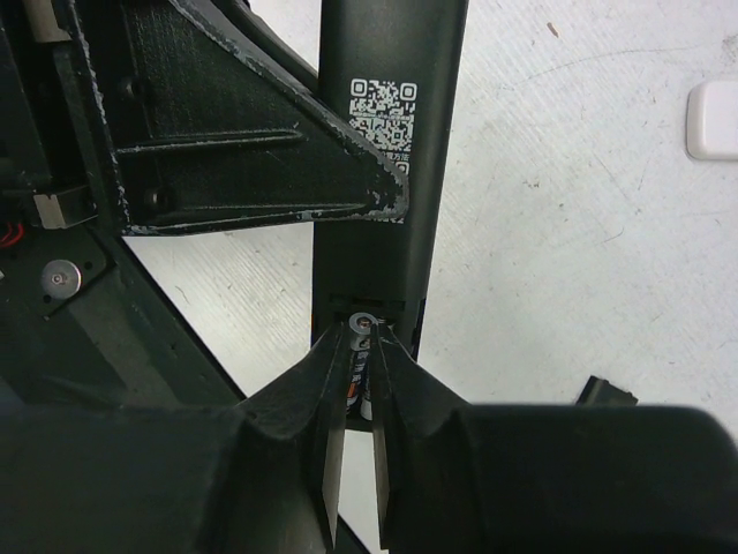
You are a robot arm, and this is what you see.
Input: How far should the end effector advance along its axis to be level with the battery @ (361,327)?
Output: 0.2 inches more.
